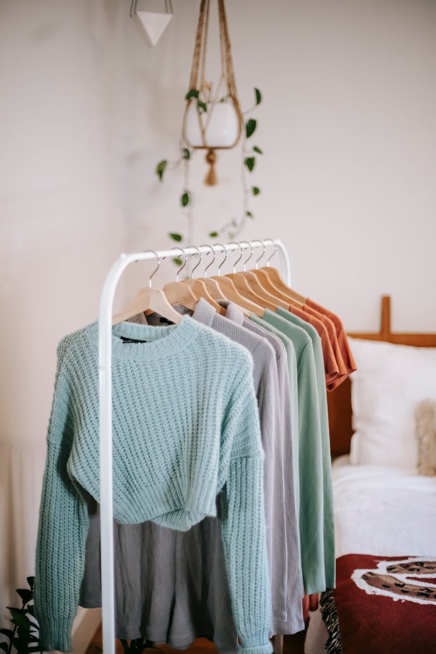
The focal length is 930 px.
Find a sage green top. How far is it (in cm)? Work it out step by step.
Location: (307, 454)
Edges: (293, 324), (319, 591)
Apparent size = √((319 - 293)² + (591 - 324)²) = 268 px
Real size ≈ 68.6 cm
Depth = focal length · real size / apparent size = 930 · 68.6 / 268 = 238.1 cm
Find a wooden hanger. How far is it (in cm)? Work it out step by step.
Location: (150, 303)
Edges: (112, 317), (166, 297)
Apparent size = √((166 - 112)² + (317 - 297)²) = 58 px
Real size ≈ 13.0 cm
Depth = focal length · real size / apparent size = 930 · 13.0 / 58 = 208.4 cm
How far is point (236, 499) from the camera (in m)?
2.031
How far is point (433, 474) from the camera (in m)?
3.290
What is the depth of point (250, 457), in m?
2.014
